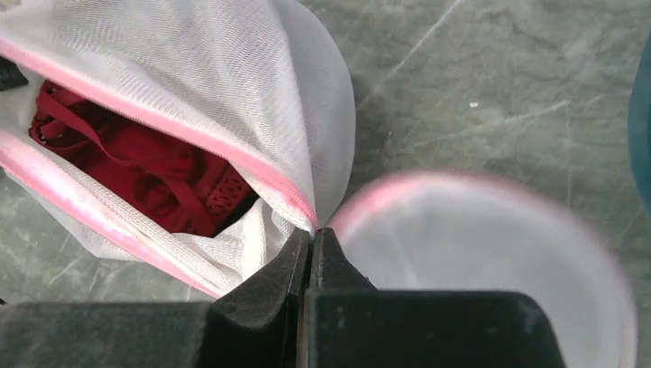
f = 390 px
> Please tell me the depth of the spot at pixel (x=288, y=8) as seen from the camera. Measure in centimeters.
18.1
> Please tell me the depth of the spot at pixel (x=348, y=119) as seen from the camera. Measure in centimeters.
18.2
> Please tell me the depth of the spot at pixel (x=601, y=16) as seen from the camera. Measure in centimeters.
20.0
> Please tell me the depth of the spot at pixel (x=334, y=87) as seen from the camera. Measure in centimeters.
17.9
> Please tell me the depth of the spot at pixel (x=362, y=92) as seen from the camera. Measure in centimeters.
23.9
